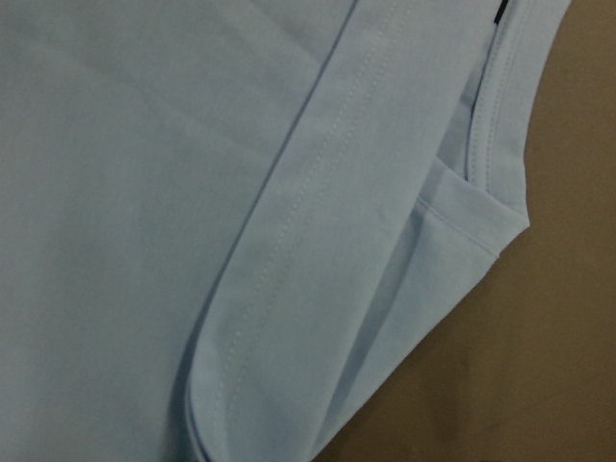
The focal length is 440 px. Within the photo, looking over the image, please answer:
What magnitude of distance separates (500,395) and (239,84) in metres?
0.151

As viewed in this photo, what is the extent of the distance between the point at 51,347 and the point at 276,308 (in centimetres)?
7.3

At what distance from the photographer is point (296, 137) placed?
16.4 cm

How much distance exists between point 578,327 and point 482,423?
55mm

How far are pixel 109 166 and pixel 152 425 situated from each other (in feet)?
0.286

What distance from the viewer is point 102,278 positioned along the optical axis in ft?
0.483

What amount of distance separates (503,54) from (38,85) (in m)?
0.177

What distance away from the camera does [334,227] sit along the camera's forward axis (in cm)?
16.2

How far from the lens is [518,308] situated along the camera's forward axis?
6.79 inches

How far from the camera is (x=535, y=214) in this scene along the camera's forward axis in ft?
0.586

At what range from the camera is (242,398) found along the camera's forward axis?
149 mm

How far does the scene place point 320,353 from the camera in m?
0.155

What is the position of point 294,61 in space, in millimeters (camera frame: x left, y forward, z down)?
(6, 168, -63)

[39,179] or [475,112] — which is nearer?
[39,179]

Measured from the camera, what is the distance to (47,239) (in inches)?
5.74

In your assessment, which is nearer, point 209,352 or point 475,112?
point 209,352

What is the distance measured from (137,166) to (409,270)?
104mm

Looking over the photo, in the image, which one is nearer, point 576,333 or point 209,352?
point 209,352

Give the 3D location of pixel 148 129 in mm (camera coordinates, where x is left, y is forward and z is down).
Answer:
(56, 155, -35)

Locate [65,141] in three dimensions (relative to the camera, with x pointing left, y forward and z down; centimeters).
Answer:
(8.2, 15.0, -3.0)

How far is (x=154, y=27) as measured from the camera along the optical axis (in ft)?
0.524
